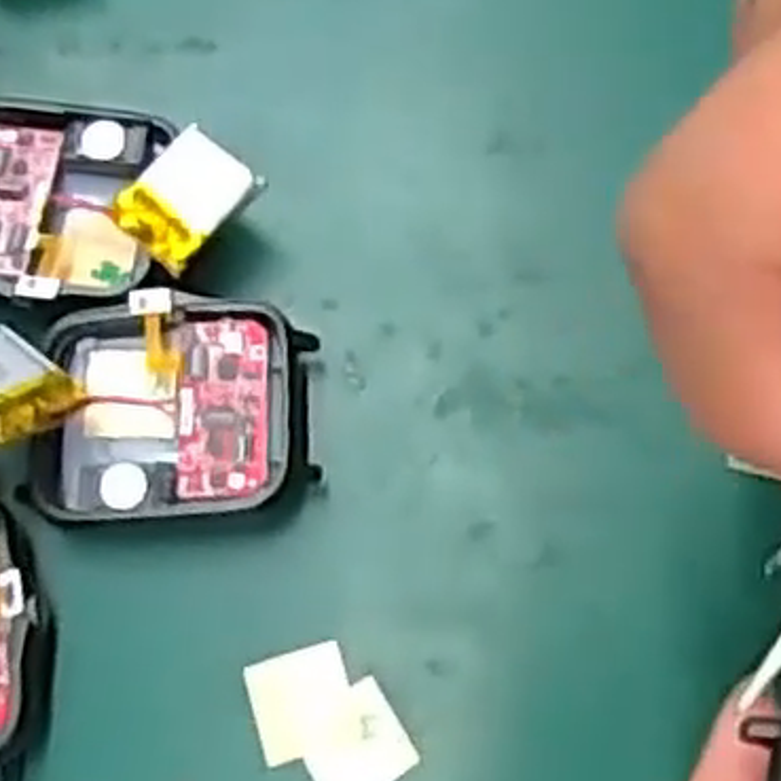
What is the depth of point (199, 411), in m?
0.235
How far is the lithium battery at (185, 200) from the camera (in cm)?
24.7
